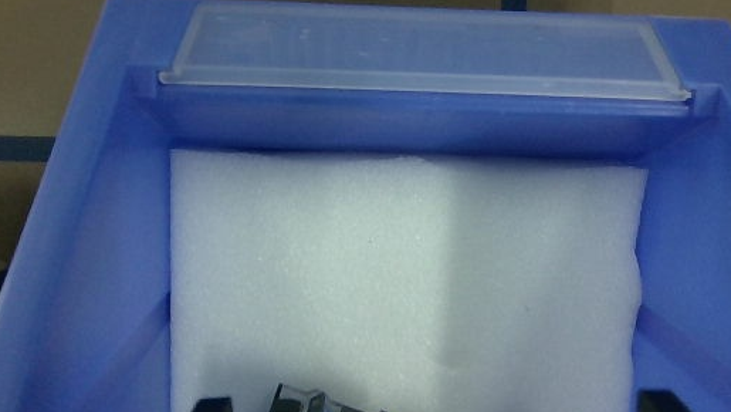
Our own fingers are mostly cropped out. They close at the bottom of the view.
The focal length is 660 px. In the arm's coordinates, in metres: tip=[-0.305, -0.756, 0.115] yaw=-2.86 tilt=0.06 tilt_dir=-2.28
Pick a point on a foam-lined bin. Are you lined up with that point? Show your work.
Foam-lined bin: at (64, 411)
Where the gripper would land: (403, 311)
Error right in the picture ≈ -0.086 m
Error up in the picture ≈ 0.004 m
Picture right, in the arm's axes = (cos(yaw), sin(yaw)) = (cos(-2.86), sin(-2.86)) = (-0.961, -0.278)
Picture up, in the arm's axes = (-sin(yaw), cos(yaw)) = (0.278, -0.961)
Move = error right · picture right + error up · picture up = -0.086 · (-0.961, -0.278) + 0.004 · (0.278, -0.961) = (0.084, 0.020) m
Goal = tip + move = (-0.305, -0.756) + (0.084, 0.020) = (-0.221, -0.736) m
Length of the move = √(0.084² + 0.020²) = 0.086 m
Lined up (within 0.02 m)? 0.086 ≥ 0.02, so no
